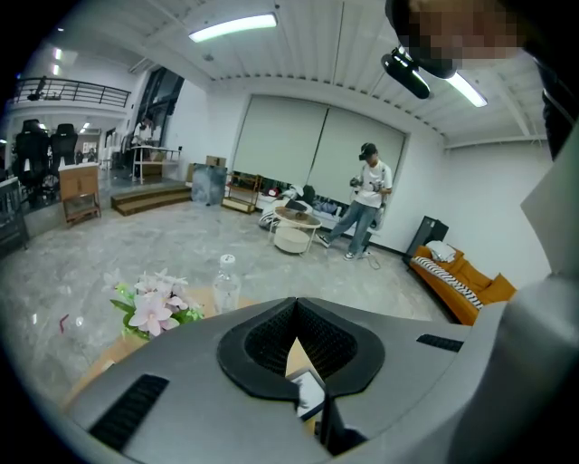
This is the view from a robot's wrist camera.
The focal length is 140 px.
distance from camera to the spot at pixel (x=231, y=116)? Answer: 233 centimeters or so.
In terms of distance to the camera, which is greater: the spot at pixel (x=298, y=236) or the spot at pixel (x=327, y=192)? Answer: The spot at pixel (x=327, y=192) is farther.
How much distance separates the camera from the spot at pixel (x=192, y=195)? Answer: That's 245 centimeters.
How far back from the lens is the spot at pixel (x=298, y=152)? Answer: About 263 centimeters from the camera.
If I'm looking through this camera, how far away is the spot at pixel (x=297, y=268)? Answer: Estimated at 145 centimeters.
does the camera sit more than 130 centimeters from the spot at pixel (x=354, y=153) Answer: yes
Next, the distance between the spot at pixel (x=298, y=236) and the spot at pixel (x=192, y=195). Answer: It's about 247 centimeters.
